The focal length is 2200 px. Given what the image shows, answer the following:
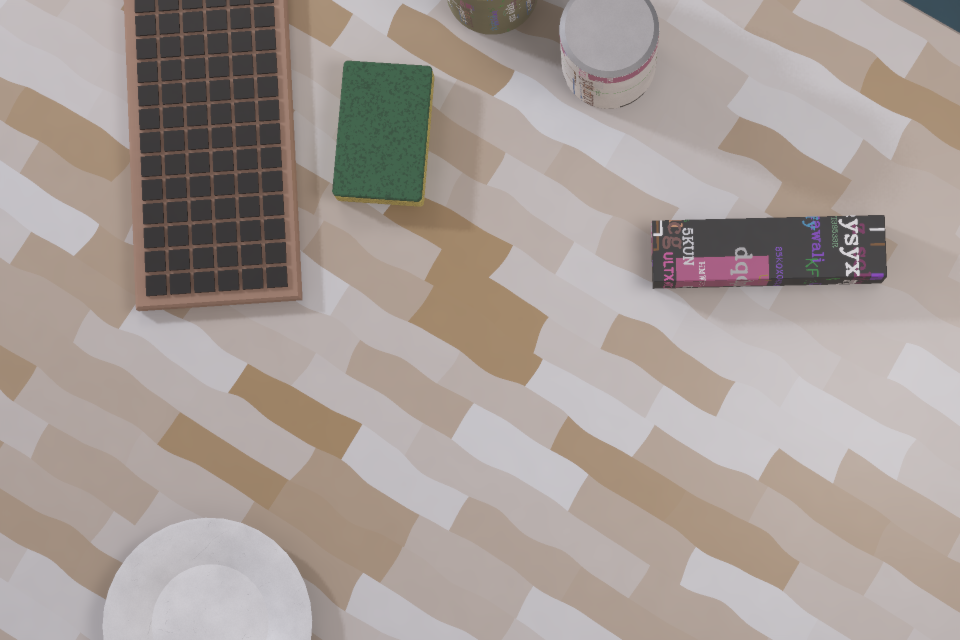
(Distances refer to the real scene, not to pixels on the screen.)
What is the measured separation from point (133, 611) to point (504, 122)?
47.7cm

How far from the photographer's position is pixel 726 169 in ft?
5.653

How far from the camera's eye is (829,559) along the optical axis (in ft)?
5.508

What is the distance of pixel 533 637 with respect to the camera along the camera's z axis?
1683 mm

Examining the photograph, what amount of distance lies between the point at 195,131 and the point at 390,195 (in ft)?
0.541

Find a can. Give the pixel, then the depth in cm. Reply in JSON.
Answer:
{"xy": [609, 50], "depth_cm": 162.8}

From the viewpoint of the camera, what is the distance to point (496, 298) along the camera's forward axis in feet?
5.642

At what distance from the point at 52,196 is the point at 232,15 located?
0.665 ft

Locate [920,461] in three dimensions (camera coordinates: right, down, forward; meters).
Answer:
(0.337, 0.108, 1.685)

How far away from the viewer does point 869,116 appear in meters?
1.723

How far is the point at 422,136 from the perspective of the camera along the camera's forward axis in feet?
5.618

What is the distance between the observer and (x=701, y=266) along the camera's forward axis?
1.678 metres

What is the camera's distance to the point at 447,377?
1.713 m

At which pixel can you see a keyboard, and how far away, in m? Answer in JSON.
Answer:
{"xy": [212, 153], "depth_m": 1.730}

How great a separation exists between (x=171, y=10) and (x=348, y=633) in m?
0.511

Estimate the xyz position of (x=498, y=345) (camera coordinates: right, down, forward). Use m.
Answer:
(0.014, 0.020, 1.715)
